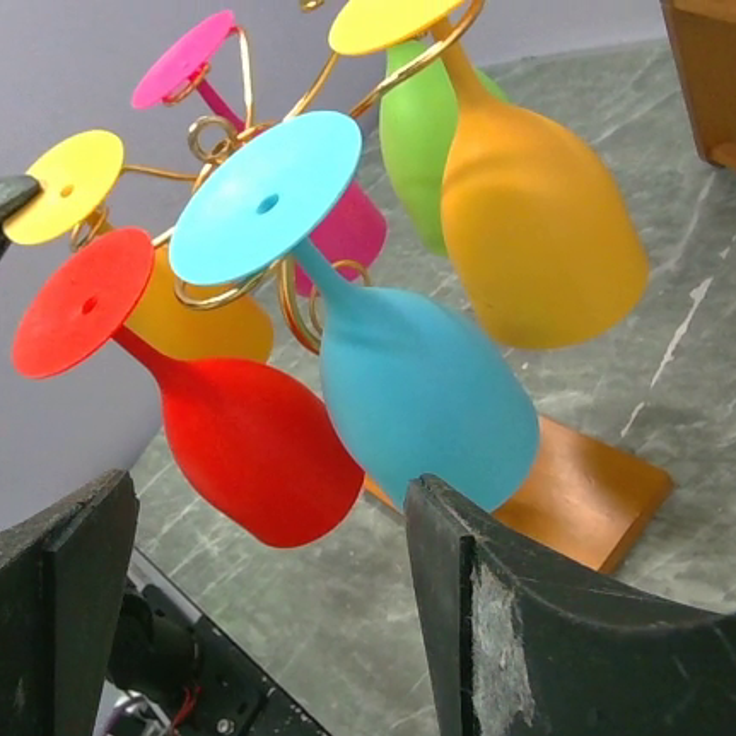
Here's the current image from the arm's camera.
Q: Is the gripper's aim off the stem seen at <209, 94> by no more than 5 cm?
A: nope
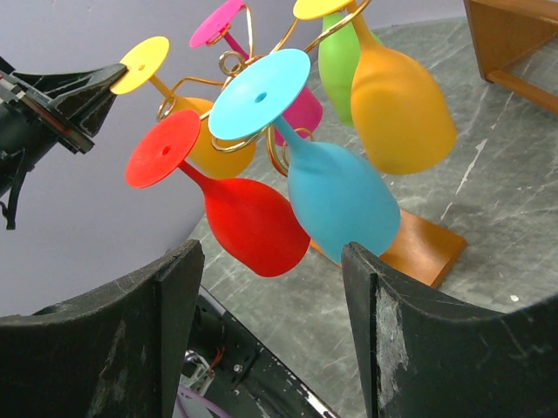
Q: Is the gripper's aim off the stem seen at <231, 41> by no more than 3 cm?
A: nope
